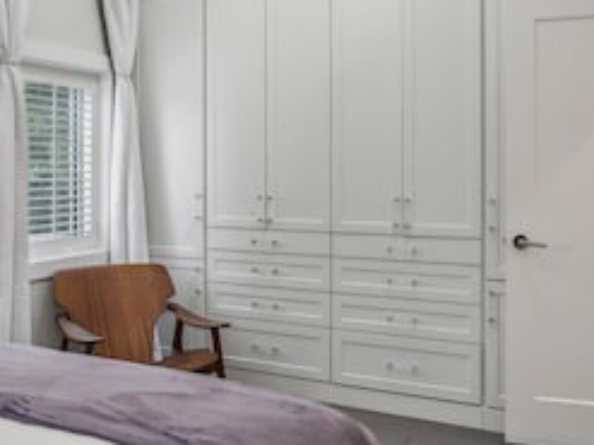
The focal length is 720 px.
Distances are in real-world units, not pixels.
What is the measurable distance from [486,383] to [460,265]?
63 cm

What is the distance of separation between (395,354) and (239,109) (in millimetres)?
1743

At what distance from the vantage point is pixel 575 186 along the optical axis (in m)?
3.55

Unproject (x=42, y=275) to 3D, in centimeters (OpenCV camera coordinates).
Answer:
(-146, 29, 408)

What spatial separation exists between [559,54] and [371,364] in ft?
6.46

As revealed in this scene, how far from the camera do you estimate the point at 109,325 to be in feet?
13.3

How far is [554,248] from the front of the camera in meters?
3.61

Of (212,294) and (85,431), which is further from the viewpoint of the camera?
(212,294)

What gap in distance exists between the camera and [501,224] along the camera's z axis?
3832 mm

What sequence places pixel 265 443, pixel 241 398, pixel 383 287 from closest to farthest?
1. pixel 265 443
2. pixel 241 398
3. pixel 383 287

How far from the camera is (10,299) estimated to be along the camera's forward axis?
3.66 m

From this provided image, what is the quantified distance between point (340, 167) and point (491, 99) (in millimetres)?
925

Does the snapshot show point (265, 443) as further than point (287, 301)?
No

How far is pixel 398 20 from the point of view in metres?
4.00

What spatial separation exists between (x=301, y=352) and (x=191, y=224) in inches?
43.0

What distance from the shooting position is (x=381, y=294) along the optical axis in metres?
4.17

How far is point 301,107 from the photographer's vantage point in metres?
4.28

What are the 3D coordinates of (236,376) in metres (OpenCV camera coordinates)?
(-0.39, 0.96, 4.60)

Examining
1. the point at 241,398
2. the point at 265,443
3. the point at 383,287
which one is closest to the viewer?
the point at 265,443

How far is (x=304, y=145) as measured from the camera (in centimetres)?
430

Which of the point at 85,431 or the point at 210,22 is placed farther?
the point at 210,22

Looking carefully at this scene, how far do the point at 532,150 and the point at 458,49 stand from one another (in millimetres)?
697

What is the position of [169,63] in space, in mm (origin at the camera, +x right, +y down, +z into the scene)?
(-851, -1058, 4692)
